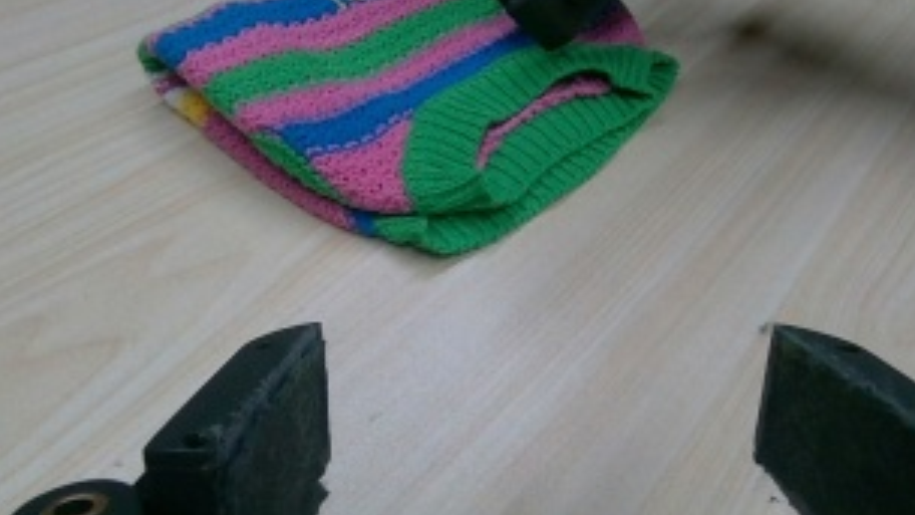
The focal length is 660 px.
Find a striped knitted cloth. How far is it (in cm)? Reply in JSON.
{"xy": [365, 79], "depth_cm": 22.4}
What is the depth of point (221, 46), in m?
0.210
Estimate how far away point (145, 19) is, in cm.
26.2
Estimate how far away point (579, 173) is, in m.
0.225
